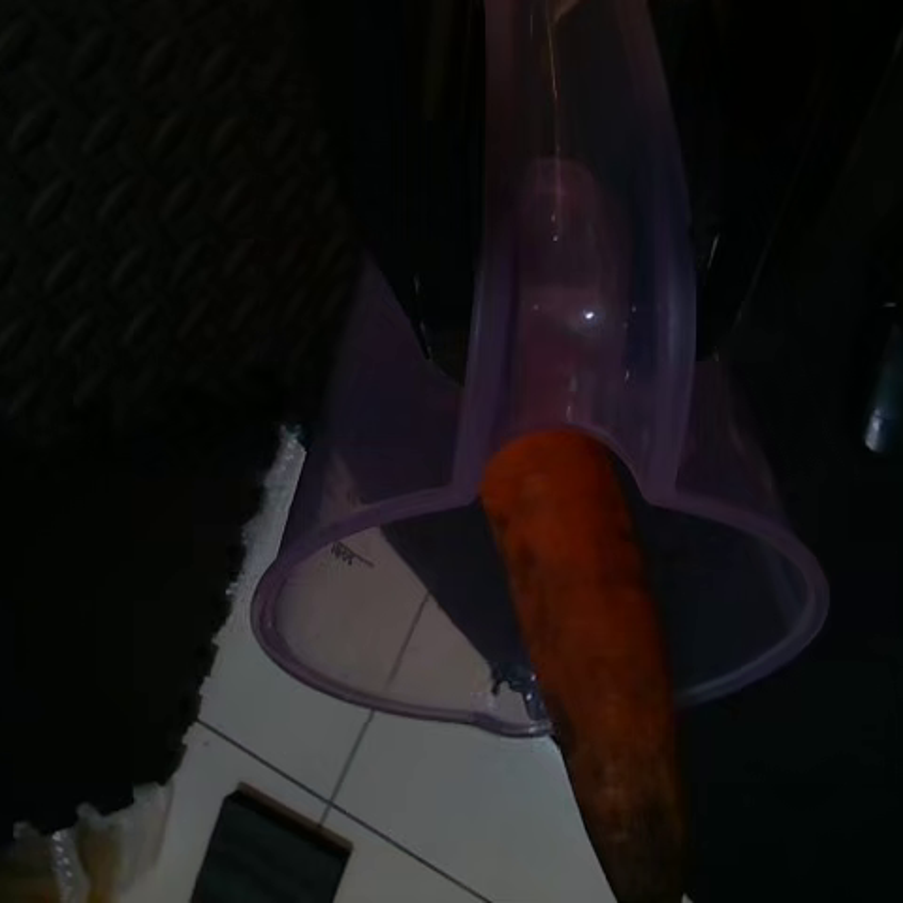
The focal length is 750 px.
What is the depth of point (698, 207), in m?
0.07
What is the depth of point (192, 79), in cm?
41.3
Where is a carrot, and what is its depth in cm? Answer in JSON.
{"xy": [552, 493], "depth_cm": 7.5}
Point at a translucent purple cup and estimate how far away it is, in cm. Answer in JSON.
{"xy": [586, 283], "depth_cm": 7.6}
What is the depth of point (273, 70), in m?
0.45
